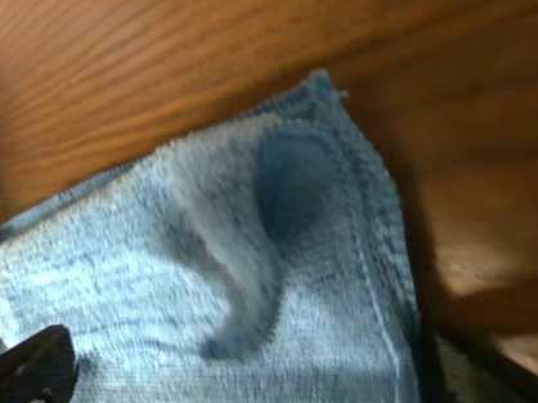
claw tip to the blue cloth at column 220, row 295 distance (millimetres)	23
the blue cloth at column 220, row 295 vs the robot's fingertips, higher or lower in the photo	higher
